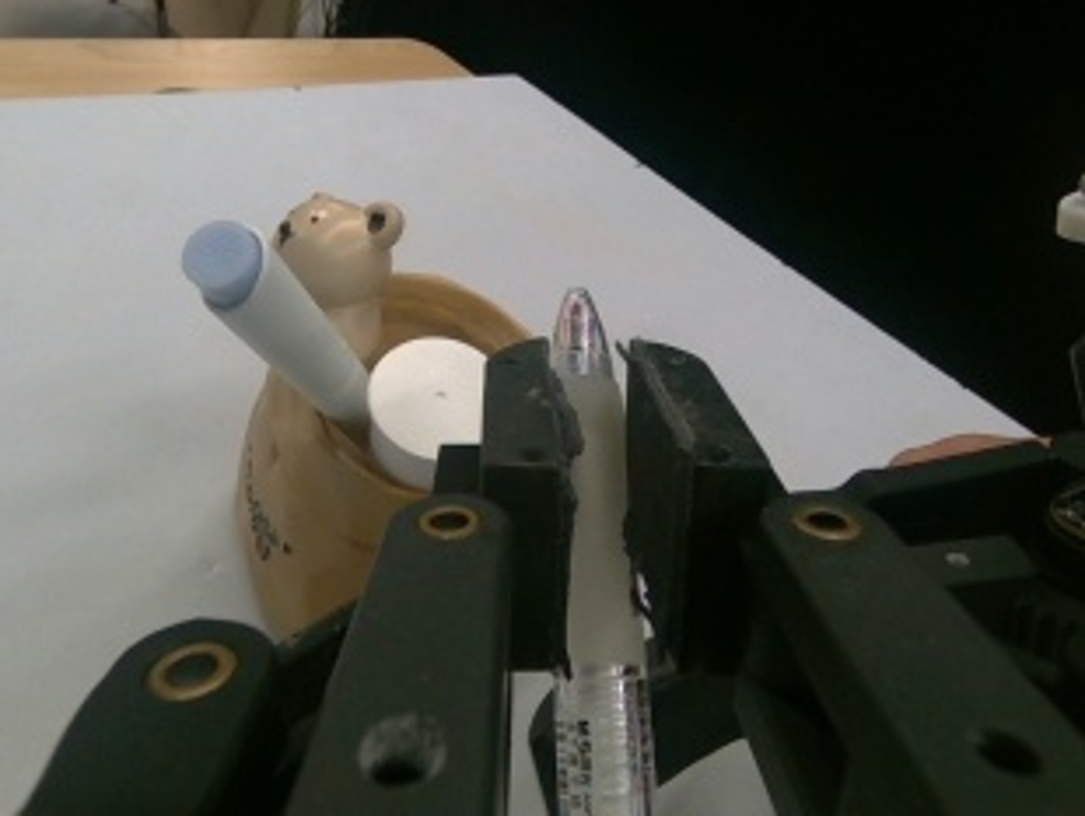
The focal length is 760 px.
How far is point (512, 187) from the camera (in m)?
0.436
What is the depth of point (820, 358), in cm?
41.2
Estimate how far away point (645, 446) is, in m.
0.091
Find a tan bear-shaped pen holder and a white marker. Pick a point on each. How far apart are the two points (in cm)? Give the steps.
Tan bear-shaped pen holder: pixel (323, 499), depth ≈ 15.7 cm
White marker: pixel (257, 295), depth ≈ 10.5 cm
Gap across the image ≈ 3.5 cm
Depth gap = 15.7 − 10.5 = 5.2 cm
Distance = √(gap across the image² + depth gap²) = √(3.5² + 5.2²) = 6.3 cm
